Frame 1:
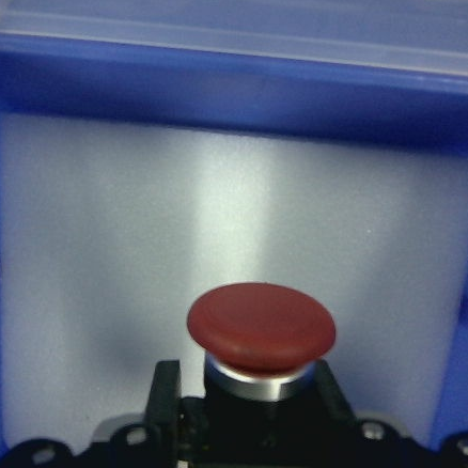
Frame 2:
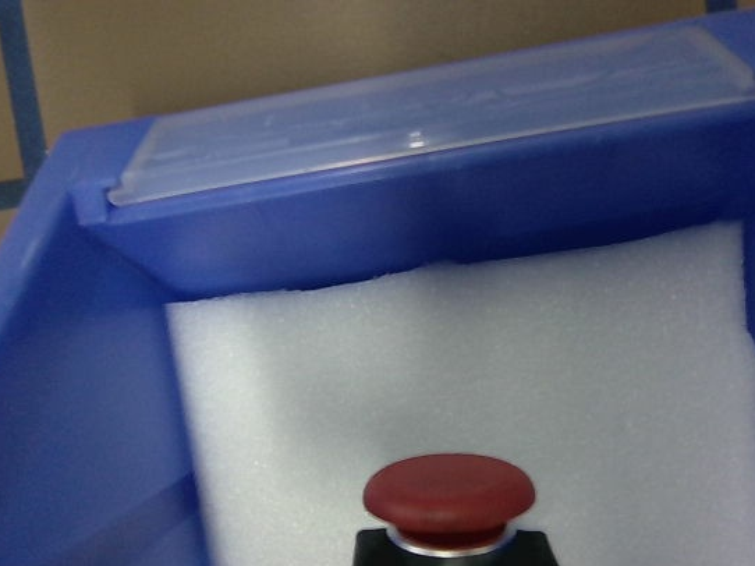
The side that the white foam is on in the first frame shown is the left.
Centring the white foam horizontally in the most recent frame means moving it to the left.
